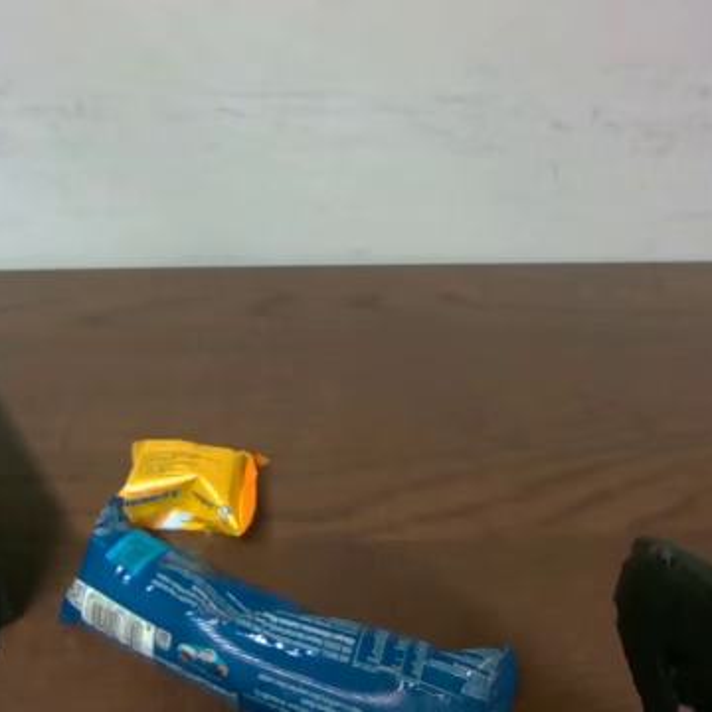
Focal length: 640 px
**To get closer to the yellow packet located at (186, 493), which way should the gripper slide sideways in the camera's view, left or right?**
left

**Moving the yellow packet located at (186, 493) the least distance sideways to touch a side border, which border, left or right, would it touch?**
left

